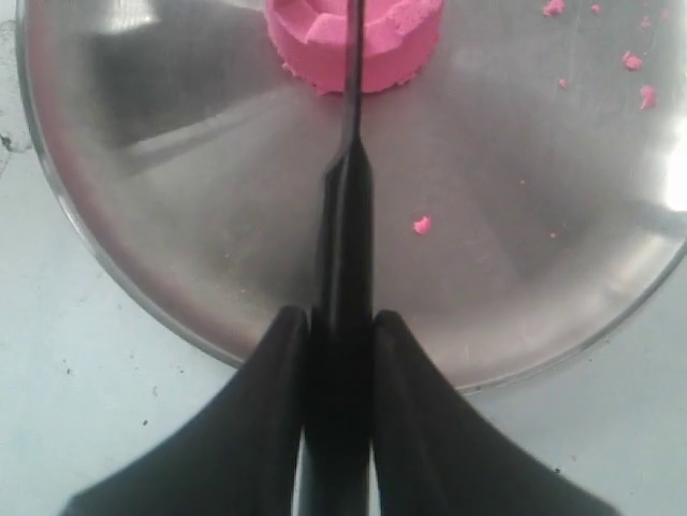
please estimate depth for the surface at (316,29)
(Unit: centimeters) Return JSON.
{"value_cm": 17.5}
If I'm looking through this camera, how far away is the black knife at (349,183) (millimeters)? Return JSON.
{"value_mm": 122}
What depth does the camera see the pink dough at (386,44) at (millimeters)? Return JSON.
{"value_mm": 178}
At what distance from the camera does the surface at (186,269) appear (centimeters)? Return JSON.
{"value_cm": 19.7}
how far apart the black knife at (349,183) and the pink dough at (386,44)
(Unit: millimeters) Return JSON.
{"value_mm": 77}
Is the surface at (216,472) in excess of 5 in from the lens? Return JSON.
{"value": false}
